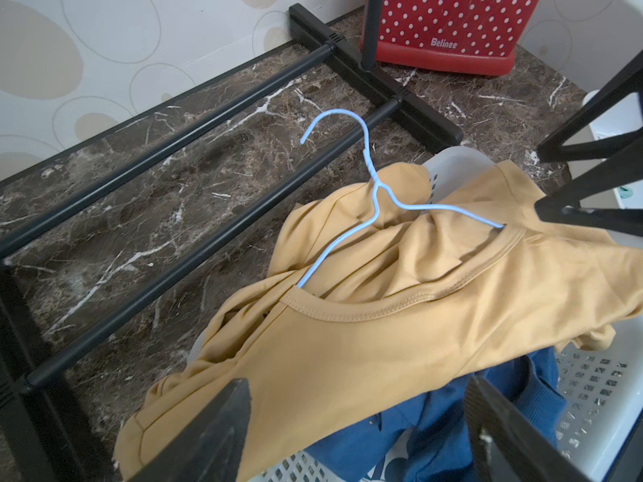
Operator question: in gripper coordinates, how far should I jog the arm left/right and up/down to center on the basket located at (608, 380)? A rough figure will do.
The in-plane displacement from the gripper axis to the basket located at (608, 380) amounts to 22 cm right and 12 cm down.
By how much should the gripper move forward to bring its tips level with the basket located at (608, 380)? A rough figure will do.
The axial distance from the jaws to the basket located at (608, 380) is 10 cm.
